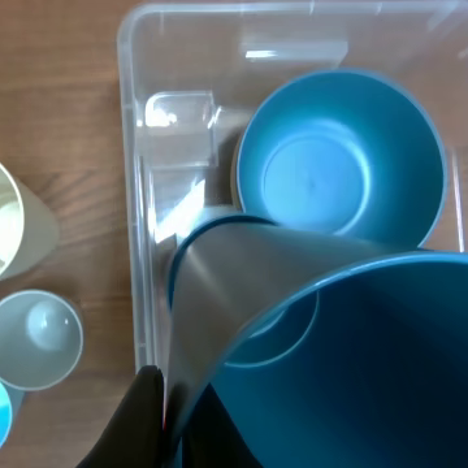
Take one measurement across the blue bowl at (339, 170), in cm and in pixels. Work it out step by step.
Physical size ≈ 16.4 cm
Edges: (244, 135), (444, 169)
Size in pixels = √((444 − 244)² + (169 − 135)²) = 203 px
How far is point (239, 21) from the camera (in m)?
0.304
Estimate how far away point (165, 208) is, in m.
0.416
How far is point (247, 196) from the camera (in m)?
0.357
